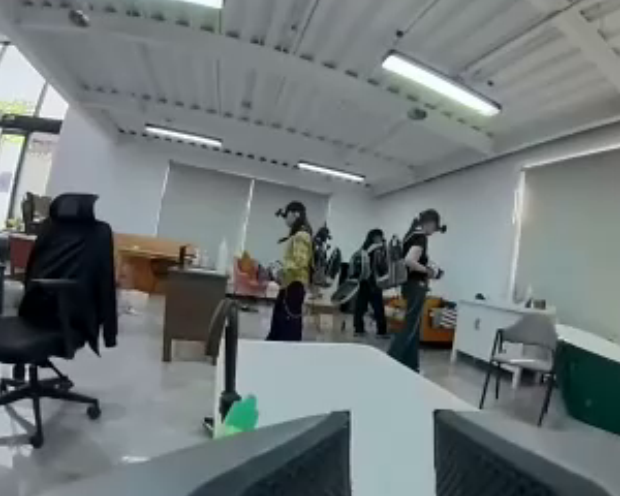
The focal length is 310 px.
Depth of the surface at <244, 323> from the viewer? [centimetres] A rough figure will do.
436 cm

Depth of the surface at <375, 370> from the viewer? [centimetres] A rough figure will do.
115 cm

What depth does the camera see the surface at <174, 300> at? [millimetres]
2460 mm

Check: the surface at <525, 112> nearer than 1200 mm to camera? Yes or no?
No

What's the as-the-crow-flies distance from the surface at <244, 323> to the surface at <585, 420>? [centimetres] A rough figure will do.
407 cm

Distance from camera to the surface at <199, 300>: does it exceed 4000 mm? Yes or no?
No

